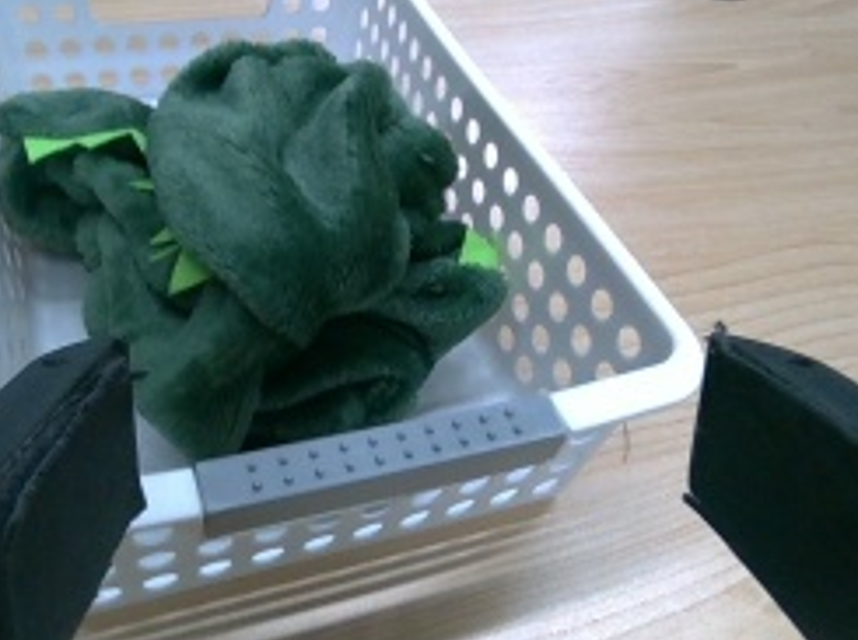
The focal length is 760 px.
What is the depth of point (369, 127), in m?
0.188
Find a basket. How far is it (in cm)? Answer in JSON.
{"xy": [586, 354], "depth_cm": 22.2}
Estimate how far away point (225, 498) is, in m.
0.146
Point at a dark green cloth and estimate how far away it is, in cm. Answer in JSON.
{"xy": [278, 197], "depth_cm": 17.3}
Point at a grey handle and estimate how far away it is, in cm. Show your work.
Location: (288, 484)
Opposite edges: (205, 500), (561, 421)
Apparent span = sqrt((561 - 205)^2 + (500 - 421)^2) = 365 px
Real span ≈ 7.8 cm
Distance = focal length * real span / apparent span = 760 * 7.8 / 365 = 16.2 cm
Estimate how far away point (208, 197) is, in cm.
17.6
